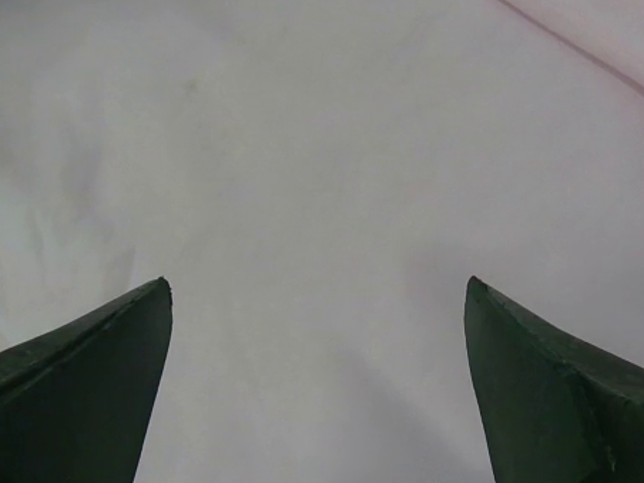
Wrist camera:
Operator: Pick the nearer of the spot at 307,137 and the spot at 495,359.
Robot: The spot at 495,359.
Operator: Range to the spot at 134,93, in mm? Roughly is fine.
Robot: 278 mm, roughly.
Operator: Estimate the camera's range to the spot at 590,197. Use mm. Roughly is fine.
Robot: Depth: 226 mm.
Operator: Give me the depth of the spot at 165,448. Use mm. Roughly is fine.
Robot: Maybe 275 mm.
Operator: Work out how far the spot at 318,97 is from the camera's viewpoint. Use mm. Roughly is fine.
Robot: Looks like 255 mm.
